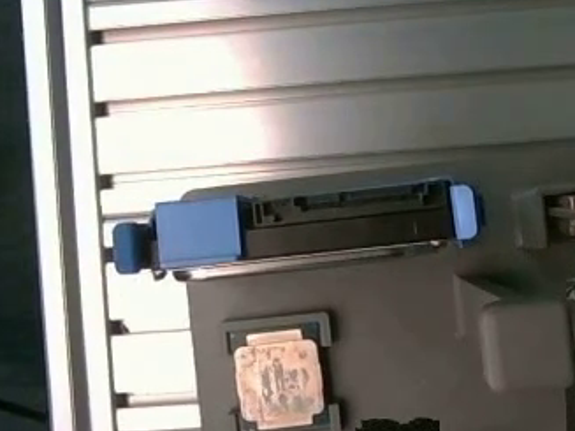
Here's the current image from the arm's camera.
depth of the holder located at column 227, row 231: 21.8 centimeters
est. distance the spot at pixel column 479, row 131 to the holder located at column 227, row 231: 19.4 centimeters
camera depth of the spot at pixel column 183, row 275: 24.7 centimeters
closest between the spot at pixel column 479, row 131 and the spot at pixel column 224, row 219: The spot at pixel column 224, row 219
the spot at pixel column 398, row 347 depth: 35.9 centimeters
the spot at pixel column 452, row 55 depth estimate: 36.5 centimeters
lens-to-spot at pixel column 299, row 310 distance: 36.5 centimeters
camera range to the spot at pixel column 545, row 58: 35.8 centimeters
